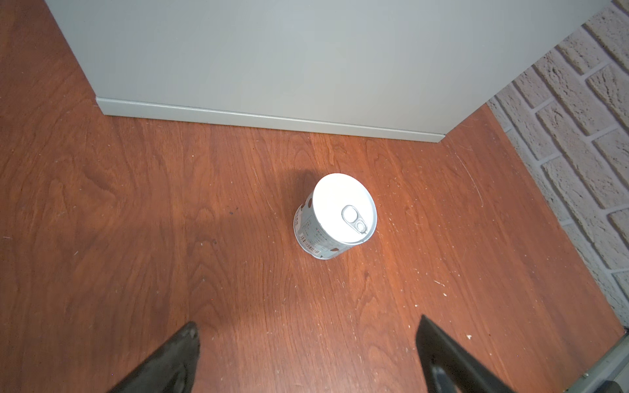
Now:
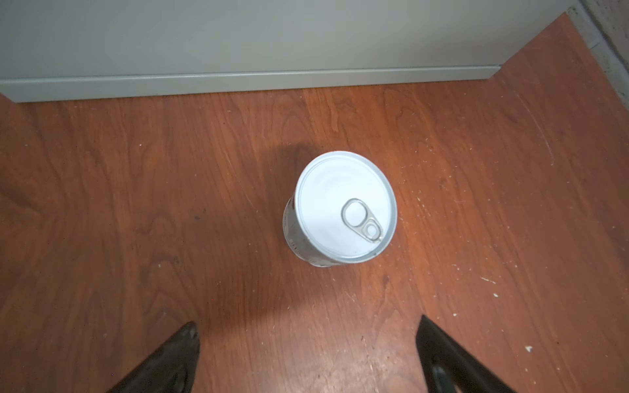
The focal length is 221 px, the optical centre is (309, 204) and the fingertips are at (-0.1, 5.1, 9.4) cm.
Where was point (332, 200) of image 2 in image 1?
[335, 203]
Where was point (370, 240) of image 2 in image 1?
[359, 232]
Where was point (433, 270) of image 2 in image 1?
[400, 271]
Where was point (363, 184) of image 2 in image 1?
[355, 196]
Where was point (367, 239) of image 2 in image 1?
[357, 231]
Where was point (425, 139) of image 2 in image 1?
[394, 177]
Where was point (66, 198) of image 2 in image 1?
[136, 187]
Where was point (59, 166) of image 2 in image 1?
[132, 163]
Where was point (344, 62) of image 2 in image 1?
[341, 119]
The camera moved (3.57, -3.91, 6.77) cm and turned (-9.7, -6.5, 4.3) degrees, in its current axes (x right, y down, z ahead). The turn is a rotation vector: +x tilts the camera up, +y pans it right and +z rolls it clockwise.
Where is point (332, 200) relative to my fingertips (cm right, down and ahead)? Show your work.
Match in image 1: (335, 203)
Lens distortion: small
Without the rotation = (335, 203) rotated by (9.7, 6.5, -4.3) degrees = (360, 162)
Parallax in y = 162 - 200 = -38 px
Pixels from centre = 162 - 204 = -42 px
Depth = (focal length * move down - pixels from centre * move ahead) / parallax = (221 * (-3.91) - (-42) * 6.77) / (-38) = (-864.11 - (-284.34)) / (-38) = -579.77 / (-38) = 15.3 cm
Right of the camera = (x - centre x) * depth / focal length = (332 - 309) * 15.3 / 221 = 1.6 cm
Down from the camera = (y - centre y) * depth / focal length = (200 - 204) * 15.3 / 221 = -0.3 cm
From the fingertips = (right, down, depth) - fingertips = (1.6, -0.3, 15.3) - (-0.1, 5.1, 9.4) = (1.7, -5.4, 5.9) cm
Between the fingers? no
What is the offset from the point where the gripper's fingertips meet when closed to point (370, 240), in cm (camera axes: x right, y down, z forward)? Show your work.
Match in image 1: (359, 232)
Lens distortion: small
Without the rotation = (359, 232) rotated by (9.7, 6.5, -4.3) degrees = (386, 190)
Parallax in y = 190 - 240 = -50 px
Pixels from centre = 190 - 204 = -14 px
Depth = (focal length * move down - pixels from centre * move ahead) / parallax = (221 * (-3.91) - (-14) * 6.77) / (-50) = (-864.11 - (-94.78)) / (-50) = -769.33 / (-50) = 15.4 cm
Right of the camera = (x - centre x) * depth / focal length = (370 - 309) * 15.4 / 221 = 4.3 cm
Down from the camera = (y - centre y) * depth / focal length = (240 - 204) * 15.4 / 221 = 2.5 cm
From the fingertips = (right, down, depth) - fingertips = (4.3, 2.5, 15.4) - (-0.1, 5.1, 9.4) = (4.4, -2.6, 6.0) cm
Between the fingers? no
